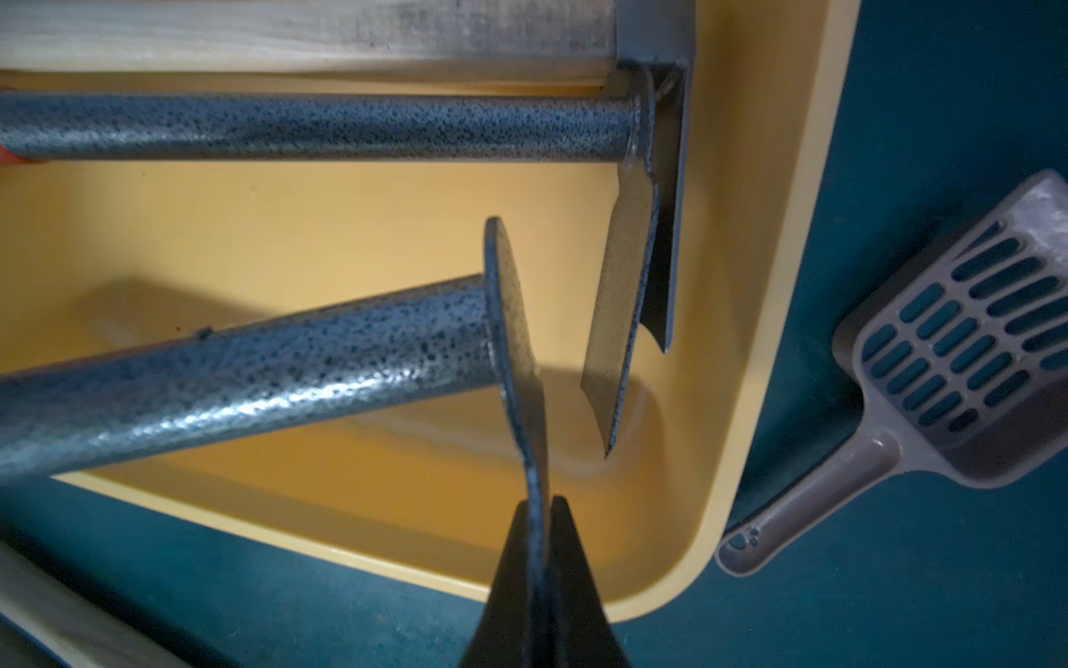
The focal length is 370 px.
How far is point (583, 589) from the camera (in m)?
0.072
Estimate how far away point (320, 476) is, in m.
0.168
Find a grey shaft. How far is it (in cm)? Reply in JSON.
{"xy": [161, 133], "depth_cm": 12.0}
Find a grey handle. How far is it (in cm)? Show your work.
Pixel: (865, 460)
Endpoints: (726, 572), (891, 437)
Size in pixels = √((891 − 726)² + (572 − 437)²) = 213 px
True size ≈ 9.3 cm
Distance = focal length × true size / size in pixels = 370 × 9.3 / 213 = 16.2 cm
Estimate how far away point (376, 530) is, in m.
0.151
